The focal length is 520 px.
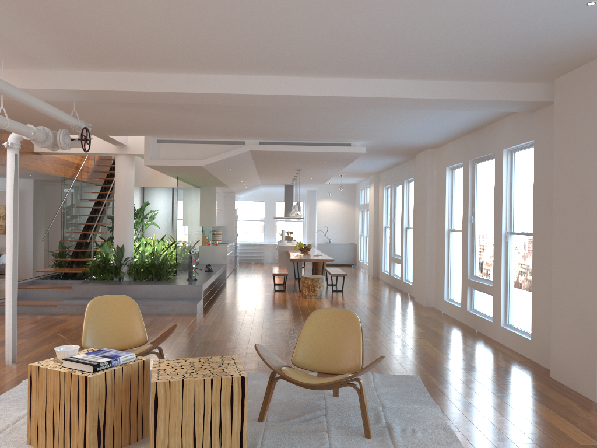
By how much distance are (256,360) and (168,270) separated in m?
4.12

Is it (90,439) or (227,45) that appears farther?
(227,45)

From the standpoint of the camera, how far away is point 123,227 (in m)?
9.04

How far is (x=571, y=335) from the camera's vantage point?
14.9 feet

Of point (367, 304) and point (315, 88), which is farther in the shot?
point (367, 304)

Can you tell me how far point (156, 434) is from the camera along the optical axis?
2911 mm

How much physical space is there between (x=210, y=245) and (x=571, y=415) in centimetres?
1017

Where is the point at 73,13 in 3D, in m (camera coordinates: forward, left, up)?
(3.45, 1.50, 1.40)

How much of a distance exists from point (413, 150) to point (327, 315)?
5554 mm

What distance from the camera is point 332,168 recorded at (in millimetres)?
10589

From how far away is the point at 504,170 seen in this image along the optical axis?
20.4 feet

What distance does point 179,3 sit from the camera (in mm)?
3269

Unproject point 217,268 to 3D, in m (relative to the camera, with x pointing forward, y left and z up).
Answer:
(11.61, 1.81, -0.99)

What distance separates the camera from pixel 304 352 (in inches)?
157

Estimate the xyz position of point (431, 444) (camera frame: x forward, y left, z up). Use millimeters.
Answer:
(3333, -855, -1422)

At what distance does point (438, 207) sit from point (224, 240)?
808 cm

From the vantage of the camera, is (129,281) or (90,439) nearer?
(90,439)

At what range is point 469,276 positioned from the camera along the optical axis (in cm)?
731

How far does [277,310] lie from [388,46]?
5.26 m

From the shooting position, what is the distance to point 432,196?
890 cm

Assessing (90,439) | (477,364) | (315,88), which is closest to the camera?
(90,439)

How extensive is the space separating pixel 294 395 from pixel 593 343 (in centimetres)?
248

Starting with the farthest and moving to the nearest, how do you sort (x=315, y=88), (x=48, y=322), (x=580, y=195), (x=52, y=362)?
(x=48, y=322) > (x=315, y=88) > (x=580, y=195) > (x=52, y=362)
